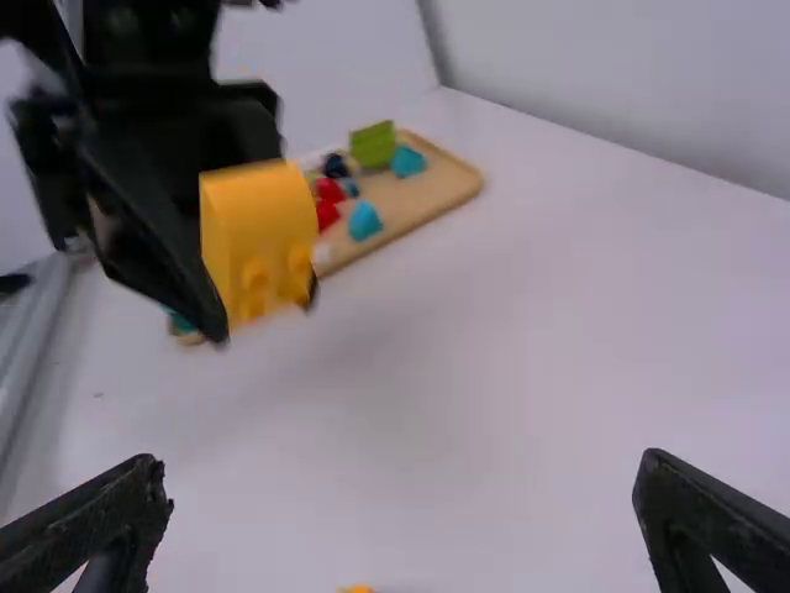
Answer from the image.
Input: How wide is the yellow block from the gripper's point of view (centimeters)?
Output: Roughly 3.7 centimeters.
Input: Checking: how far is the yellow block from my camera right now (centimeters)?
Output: Roughly 14.3 centimeters.
